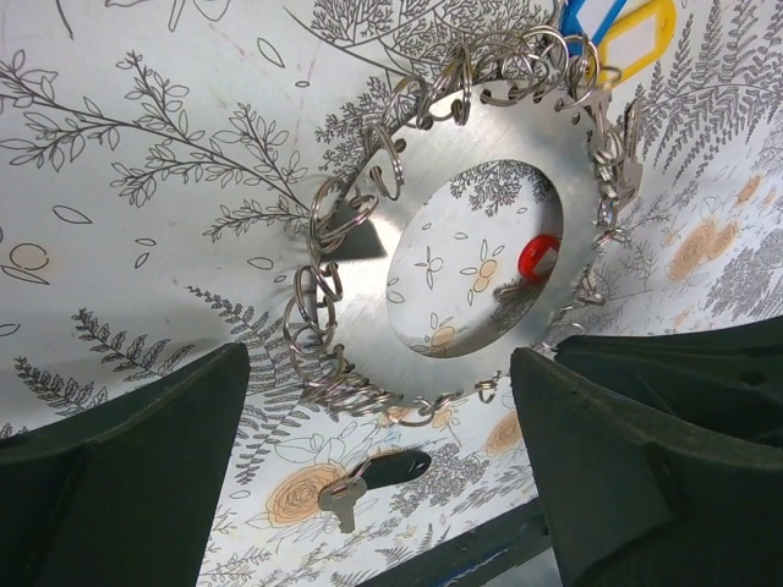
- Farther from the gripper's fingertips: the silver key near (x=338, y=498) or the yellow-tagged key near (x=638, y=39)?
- the yellow-tagged key
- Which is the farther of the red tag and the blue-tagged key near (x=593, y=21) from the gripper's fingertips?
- the blue-tagged key
